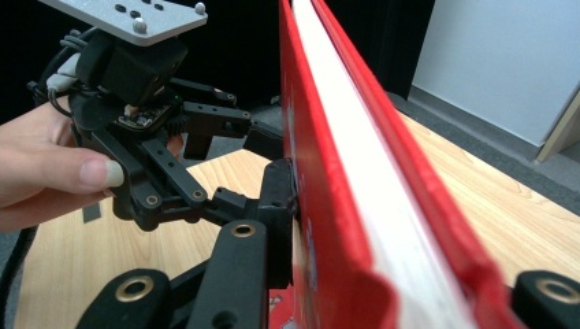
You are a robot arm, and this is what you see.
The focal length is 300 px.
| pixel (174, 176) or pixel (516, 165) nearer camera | pixel (174, 176) |
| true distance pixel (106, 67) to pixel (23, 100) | 120.2 centimeters |
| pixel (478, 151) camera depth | 139.2 centimeters |
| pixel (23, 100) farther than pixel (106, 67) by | 86.4 centimeters |
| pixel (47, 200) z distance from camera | 18.6 centimeters |
